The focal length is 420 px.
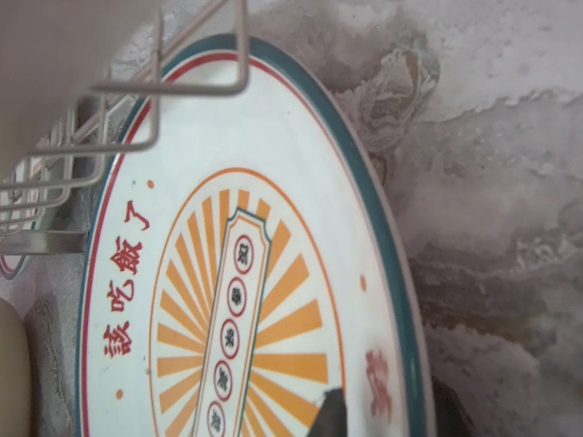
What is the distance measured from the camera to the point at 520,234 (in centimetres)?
8.2

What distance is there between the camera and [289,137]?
12.7cm

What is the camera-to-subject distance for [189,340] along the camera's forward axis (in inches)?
7.26

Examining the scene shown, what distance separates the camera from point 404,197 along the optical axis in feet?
0.351

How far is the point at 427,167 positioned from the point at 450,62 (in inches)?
0.99

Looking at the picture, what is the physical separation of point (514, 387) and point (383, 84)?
3.05 inches

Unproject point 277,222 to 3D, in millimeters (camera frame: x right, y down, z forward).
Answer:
(-3, 1, 138)

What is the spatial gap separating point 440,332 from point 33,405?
0.399 meters

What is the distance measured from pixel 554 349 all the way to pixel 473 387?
0.83 inches

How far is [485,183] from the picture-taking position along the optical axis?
0.289 ft

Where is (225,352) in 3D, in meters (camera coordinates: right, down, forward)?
(-0.021, 0.043, 0.162)

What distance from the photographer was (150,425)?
0.205 m

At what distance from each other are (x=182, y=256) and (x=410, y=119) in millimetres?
119

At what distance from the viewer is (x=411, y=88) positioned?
0.345 feet

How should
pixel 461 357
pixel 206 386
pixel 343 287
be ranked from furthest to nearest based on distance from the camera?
1. pixel 206 386
2. pixel 343 287
3. pixel 461 357

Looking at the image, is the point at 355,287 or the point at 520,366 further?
the point at 355,287

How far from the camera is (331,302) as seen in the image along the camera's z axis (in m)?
0.118

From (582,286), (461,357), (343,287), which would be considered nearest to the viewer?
(582,286)

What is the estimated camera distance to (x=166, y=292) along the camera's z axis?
202 mm

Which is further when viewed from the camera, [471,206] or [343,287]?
[343,287]

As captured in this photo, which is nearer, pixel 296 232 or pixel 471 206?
pixel 471 206

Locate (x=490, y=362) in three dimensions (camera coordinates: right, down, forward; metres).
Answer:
(0.044, 0.029, 0.088)

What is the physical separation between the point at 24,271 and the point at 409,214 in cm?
46.2
